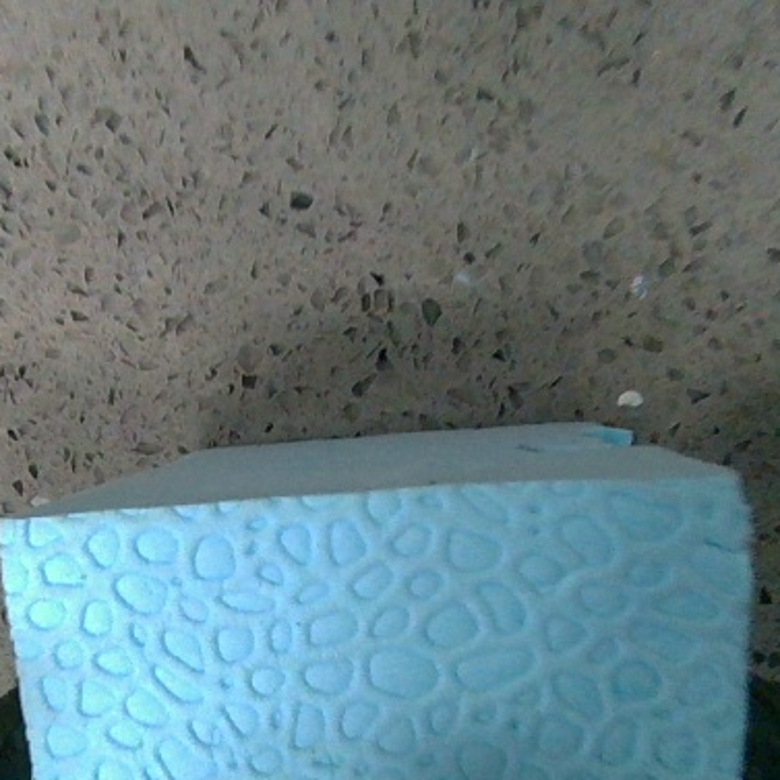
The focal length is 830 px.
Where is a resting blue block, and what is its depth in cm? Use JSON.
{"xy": [383, 708], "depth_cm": 6.5}
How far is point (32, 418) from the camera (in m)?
0.125
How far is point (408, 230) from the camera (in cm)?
11.2
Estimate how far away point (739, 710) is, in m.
0.063
